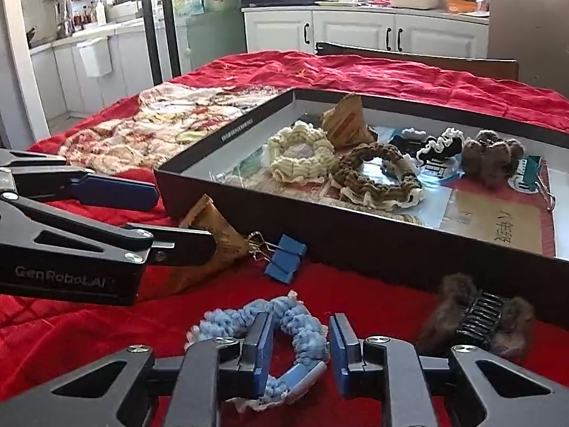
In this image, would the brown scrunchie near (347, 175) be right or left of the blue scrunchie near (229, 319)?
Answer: right
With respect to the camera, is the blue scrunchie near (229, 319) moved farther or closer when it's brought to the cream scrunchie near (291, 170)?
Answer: farther
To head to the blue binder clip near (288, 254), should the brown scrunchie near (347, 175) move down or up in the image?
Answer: down
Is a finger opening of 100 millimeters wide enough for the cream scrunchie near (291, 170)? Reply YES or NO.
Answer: YES
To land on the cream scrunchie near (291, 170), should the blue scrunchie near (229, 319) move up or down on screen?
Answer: up
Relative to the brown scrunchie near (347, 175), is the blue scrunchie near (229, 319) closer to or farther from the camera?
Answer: closer
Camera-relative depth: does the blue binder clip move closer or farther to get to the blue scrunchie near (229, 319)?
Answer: closer
